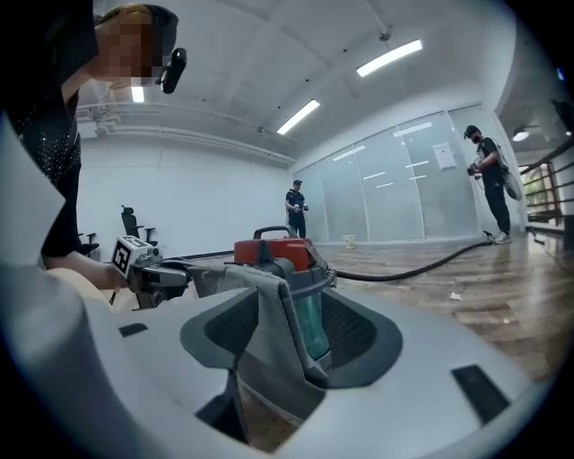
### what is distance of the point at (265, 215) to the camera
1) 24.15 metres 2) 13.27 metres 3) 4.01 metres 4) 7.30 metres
3

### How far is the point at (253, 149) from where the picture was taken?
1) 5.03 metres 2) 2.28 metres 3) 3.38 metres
3

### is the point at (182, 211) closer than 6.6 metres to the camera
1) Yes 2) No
1

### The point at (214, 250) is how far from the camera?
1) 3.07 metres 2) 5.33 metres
1

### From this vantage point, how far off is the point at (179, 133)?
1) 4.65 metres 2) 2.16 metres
2

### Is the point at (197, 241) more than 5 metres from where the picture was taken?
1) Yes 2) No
2

